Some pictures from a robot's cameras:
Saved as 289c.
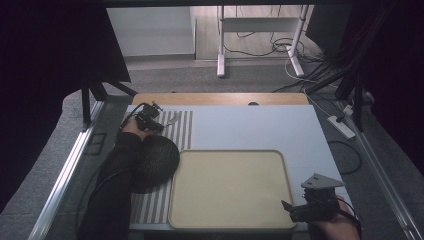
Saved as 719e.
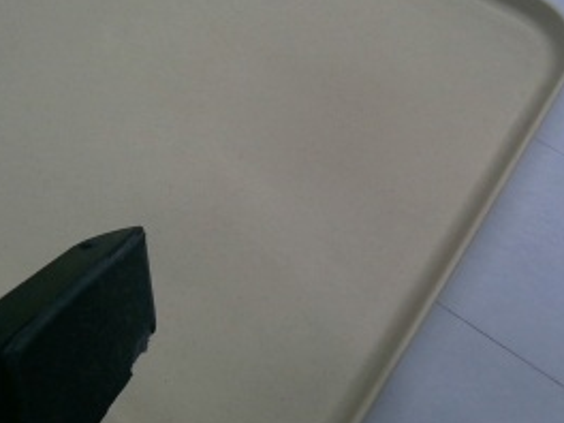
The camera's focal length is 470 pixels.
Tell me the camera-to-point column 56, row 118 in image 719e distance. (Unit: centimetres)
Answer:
22.0
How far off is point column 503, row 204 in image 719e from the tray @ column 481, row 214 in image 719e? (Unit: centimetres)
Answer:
1.7
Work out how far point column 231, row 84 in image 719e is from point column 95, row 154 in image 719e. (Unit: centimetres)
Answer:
6.8
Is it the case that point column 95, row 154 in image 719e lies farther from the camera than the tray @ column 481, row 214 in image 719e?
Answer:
yes
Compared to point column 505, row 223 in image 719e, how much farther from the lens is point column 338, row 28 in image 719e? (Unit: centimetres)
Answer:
4.3
